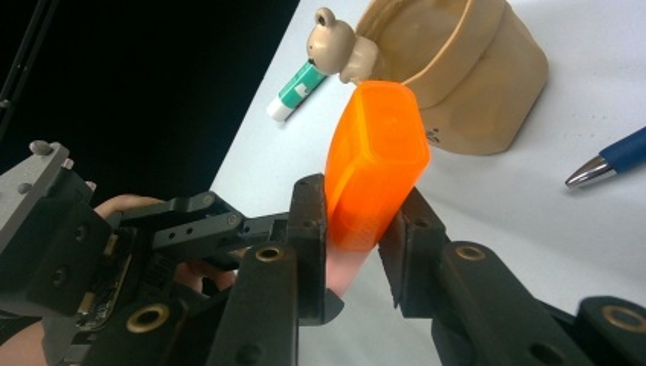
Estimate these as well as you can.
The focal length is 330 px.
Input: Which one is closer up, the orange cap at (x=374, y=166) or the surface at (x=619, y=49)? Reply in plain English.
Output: The orange cap at (x=374, y=166) sits closer.
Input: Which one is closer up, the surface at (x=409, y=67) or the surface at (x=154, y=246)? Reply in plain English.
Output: The surface at (x=154, y=246) sits closer.
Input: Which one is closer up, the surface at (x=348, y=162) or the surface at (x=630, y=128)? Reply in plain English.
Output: The surface at (x=348, y=162) sits closer.
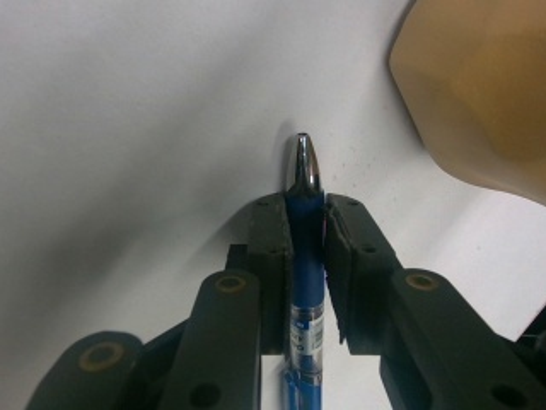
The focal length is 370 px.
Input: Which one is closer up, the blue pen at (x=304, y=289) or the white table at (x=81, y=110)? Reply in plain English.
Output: The white table sits closer.
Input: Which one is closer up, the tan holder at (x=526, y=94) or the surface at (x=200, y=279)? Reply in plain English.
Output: The tan holder at (x=526, y=94) sits closer.
